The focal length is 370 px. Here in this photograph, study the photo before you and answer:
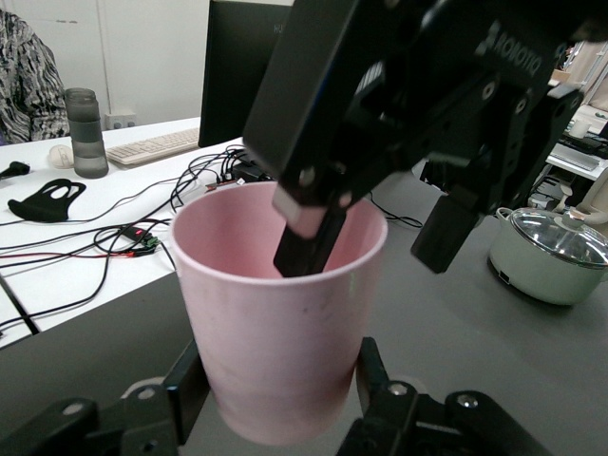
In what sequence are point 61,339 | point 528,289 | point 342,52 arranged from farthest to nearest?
point 528,289, point 61,339, point 342,52

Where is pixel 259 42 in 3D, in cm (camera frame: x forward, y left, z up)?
(87.1, 11.3, 45.1)

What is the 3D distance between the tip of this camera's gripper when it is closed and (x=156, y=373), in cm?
46.9

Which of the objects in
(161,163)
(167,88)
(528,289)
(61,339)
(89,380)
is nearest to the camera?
(89,380)

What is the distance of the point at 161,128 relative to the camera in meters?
1.267

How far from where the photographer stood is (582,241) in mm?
831

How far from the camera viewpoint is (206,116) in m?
0.841

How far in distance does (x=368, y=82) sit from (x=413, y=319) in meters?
0.703

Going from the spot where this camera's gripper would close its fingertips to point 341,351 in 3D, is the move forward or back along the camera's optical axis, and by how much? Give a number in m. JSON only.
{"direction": "back", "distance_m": 0.049}

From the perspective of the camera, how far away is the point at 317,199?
120 mm

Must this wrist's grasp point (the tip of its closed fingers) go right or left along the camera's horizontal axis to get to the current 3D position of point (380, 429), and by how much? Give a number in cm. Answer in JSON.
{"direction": "right", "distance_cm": 2.8}

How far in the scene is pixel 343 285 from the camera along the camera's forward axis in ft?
0.321

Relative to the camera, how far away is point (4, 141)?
4.261 feet

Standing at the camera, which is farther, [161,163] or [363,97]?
[161,163]

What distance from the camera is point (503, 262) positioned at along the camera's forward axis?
90.1 cm

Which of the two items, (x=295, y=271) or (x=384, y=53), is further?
(x=295, y=271)

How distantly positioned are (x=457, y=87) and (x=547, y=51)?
5.0cm

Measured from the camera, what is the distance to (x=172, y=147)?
3.748ft

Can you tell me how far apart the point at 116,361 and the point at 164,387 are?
0.521 meters

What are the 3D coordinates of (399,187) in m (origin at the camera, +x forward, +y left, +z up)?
(1.241, -0.311, 0.150)

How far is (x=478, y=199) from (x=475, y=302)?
724mm

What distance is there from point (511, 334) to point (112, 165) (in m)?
1.085

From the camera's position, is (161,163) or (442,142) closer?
(442,142)

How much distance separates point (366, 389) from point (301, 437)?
0.030 metres

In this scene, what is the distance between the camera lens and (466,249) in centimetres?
100.9

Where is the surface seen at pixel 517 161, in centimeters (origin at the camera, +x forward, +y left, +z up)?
(18.7, -10.7, 3.6)

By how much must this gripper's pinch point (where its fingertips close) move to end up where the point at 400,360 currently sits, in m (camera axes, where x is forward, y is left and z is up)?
(0.495, -0.178, -0.169)
